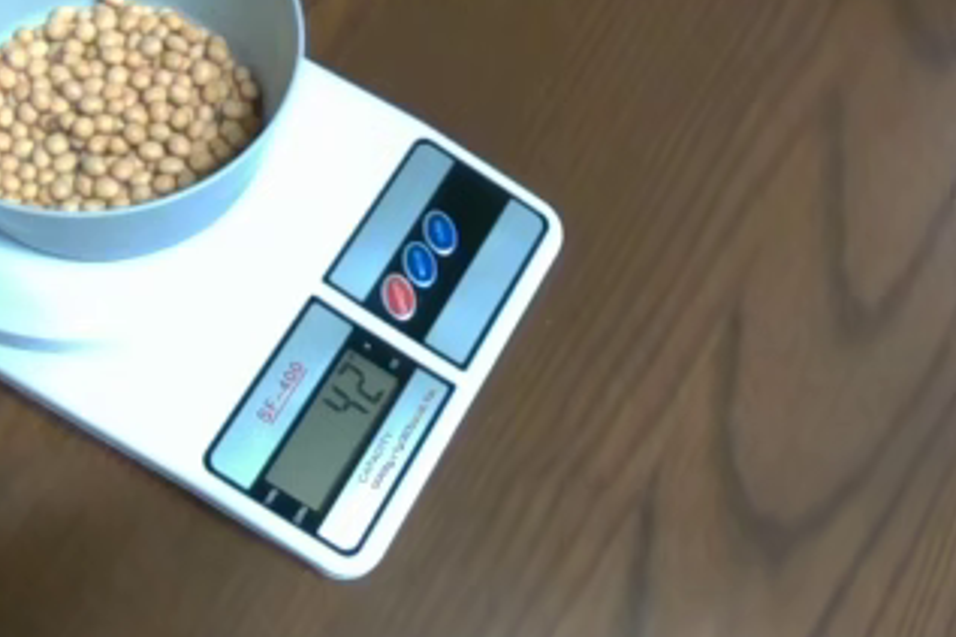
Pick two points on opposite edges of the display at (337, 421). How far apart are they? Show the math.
Actual size: about 5.0 cm
Edge pixels: (289, 497), (372, 367)
Apparent size = sqrt((372 - 289)^2 + (497 - 367)^2) = 154 px
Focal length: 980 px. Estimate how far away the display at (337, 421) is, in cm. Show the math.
Distance from the camera = focal length * actual size / apparent size = 980 * 5.0 / 154 = 31.8 cm
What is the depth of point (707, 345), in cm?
35.5
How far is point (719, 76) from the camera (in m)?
0.396
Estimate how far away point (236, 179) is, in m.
0.278
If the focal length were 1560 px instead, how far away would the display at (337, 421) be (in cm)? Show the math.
Distance from the camera = focal length * actual size / apparent size = 1560 * 5.0 / 154 = 50.6 cm
